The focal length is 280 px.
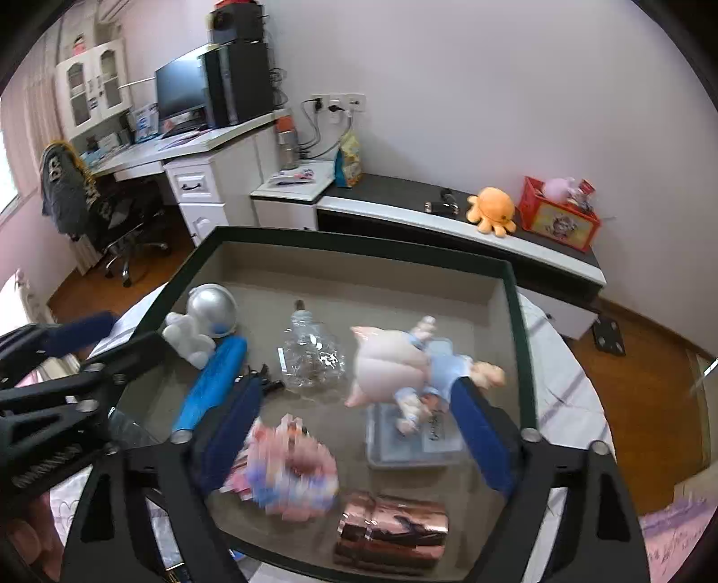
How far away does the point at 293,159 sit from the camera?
3.717ft

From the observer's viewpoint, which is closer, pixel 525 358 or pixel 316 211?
pixel 525 358

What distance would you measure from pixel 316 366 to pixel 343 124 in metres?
1.196

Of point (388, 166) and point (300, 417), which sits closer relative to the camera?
point (300, 417)

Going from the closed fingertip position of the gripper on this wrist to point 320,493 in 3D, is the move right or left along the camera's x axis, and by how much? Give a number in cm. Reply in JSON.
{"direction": "left", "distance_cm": 1.9}

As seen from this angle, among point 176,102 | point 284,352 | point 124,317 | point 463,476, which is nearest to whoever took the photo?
point 463,476

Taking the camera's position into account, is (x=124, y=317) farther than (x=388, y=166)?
No

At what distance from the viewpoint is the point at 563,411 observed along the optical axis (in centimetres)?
16.9

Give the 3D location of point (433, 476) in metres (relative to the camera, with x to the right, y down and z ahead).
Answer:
(0.052, 0.110, 0.151)

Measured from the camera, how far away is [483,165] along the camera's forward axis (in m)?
0.972

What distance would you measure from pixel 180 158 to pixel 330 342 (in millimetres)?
1082

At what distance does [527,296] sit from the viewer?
2.979ft

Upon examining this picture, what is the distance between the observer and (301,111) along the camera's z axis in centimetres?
103.2

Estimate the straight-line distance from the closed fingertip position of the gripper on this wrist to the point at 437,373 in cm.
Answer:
4.4

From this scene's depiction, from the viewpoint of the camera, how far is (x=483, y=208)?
33.53 inches

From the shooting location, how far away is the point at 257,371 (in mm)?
204

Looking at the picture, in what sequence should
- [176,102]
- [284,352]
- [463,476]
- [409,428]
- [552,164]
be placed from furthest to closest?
[176,102]
[552,164]
[284,352]
[463,476]
[409,428]

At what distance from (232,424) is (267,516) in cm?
10.9

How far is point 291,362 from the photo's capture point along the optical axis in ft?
0.638

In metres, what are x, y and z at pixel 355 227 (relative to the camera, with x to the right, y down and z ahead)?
(0.006, -0.302, 1.019)

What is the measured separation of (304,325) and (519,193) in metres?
1.212

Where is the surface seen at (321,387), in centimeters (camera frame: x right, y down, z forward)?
(-2.4, 5.8, 19.3)

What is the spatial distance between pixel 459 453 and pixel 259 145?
3.992 feet

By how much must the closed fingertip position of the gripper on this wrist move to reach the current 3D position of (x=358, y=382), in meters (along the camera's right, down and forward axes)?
(0.001, 0.001, 0.007)

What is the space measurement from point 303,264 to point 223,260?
3.50 inches

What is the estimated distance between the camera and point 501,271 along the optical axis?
213 mm

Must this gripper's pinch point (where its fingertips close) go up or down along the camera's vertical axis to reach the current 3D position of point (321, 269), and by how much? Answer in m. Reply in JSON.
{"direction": "up", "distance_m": 0.072}
